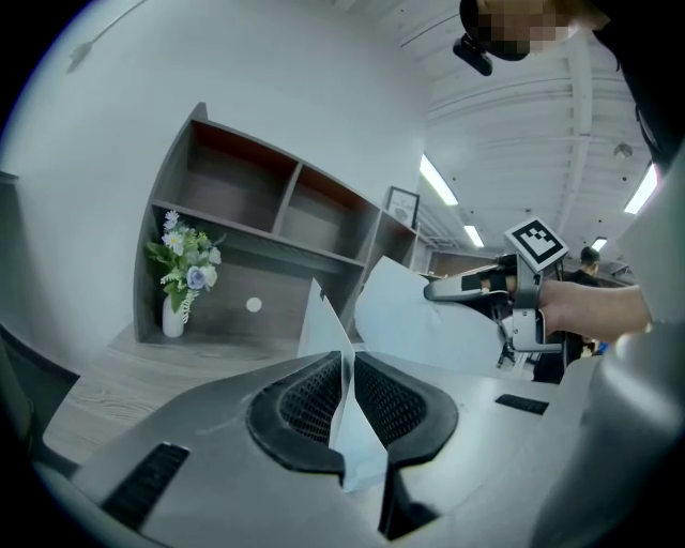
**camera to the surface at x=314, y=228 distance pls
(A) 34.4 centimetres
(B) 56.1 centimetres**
B

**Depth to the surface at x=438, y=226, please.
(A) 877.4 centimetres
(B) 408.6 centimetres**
B

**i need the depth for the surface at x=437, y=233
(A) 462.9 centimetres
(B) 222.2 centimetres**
A

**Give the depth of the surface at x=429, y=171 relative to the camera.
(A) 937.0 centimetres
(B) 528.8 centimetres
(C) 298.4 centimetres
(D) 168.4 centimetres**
D

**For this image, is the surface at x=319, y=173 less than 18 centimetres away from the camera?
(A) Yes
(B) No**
B

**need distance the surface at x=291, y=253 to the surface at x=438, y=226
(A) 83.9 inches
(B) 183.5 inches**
B

